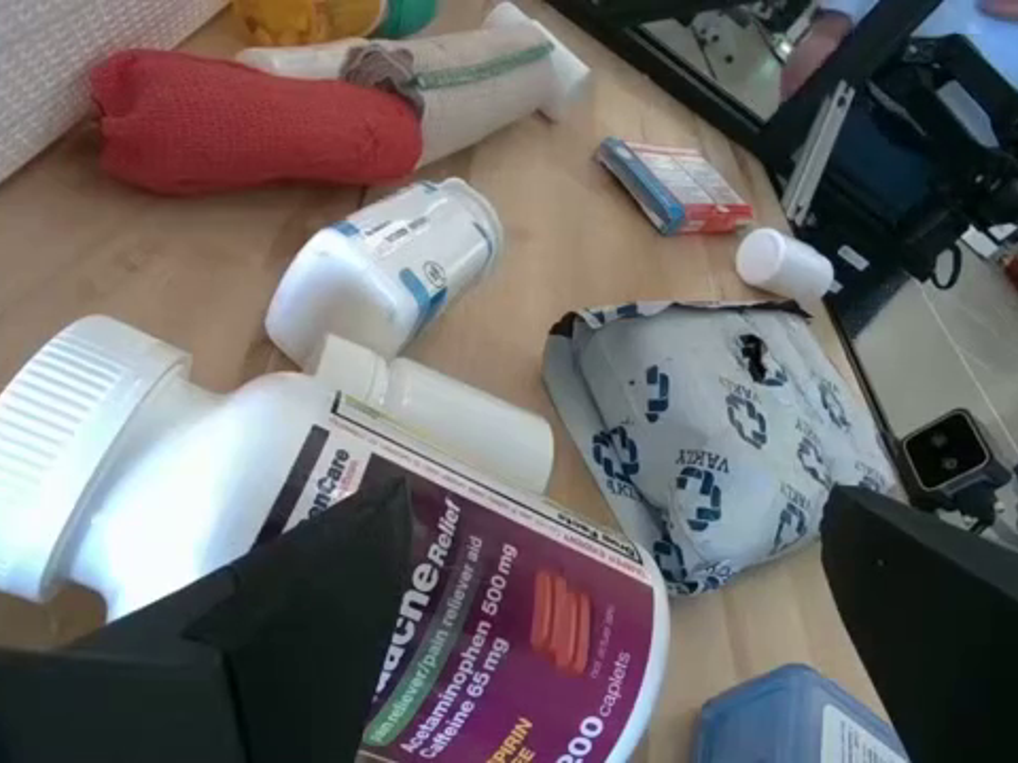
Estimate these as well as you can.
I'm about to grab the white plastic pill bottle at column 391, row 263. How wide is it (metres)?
Maybe 0.041 m.

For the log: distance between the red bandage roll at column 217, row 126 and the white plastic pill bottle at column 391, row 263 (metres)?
I'd say 0.077 m.

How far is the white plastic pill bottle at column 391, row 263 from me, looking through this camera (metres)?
The white plastic pill bottle at column 391, row 263 sits about 0.212 m away.

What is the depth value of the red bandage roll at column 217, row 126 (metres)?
I'd say 0.223 m.

